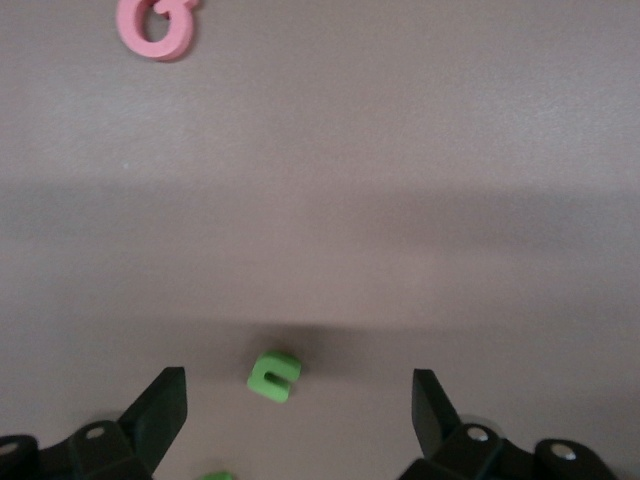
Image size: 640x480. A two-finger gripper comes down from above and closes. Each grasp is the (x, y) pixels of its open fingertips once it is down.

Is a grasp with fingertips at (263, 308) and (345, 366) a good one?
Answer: No

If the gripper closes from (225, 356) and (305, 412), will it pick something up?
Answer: Yes

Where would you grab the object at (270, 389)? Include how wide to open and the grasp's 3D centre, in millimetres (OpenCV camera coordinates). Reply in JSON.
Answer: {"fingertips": [[237, 354], [311, 389]], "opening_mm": 46, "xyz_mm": [-27, 72, 216]}

